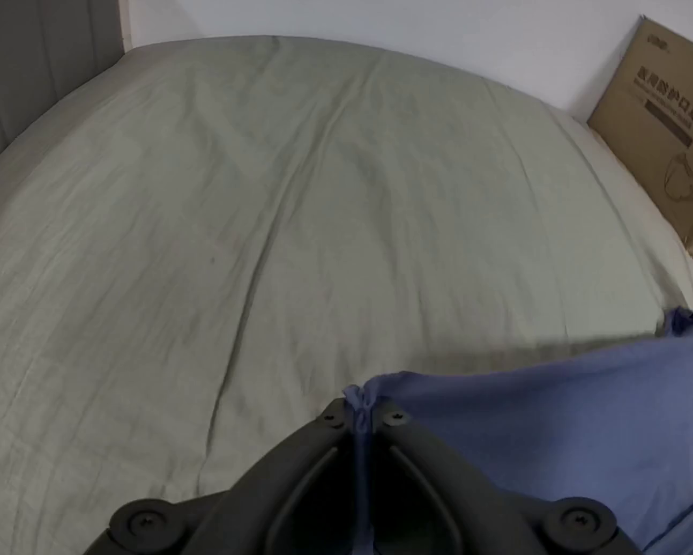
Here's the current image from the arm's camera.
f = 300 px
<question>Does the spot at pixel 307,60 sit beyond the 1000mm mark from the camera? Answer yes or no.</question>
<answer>No.</answer>
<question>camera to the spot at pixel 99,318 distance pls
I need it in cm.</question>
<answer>Approximately 16.7cm.</answer>
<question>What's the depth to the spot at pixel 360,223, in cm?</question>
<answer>Roughly 25.0cm from the viewpoint.</answer>
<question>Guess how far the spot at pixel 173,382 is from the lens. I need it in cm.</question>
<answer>The camera is 15.6cm from the spot at pixel 173,382.</answer>
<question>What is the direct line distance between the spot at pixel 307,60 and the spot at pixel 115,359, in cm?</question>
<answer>59.9cm</answer>
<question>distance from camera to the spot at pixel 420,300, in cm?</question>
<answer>It's roughly 21.5cm from the lens.</answer>
